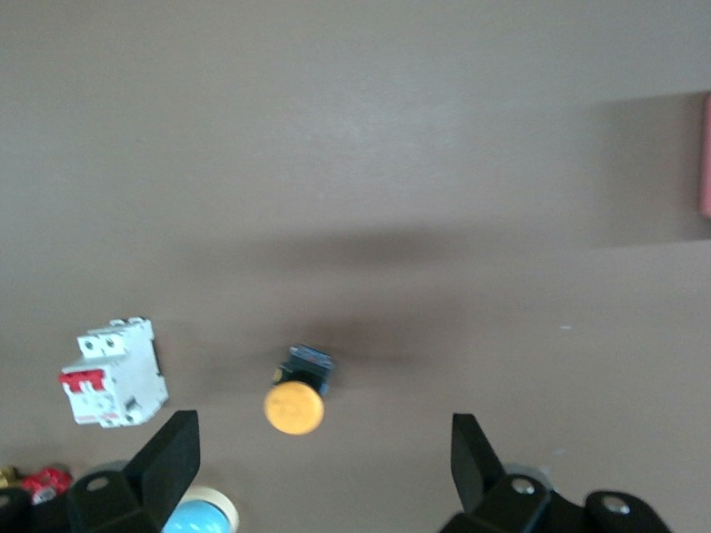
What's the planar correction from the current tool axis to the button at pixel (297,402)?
Move 3.0 centimetres to the left and 4.8 centimetres down.

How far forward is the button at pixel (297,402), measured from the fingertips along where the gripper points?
About 12.7 centimetres, forward only.

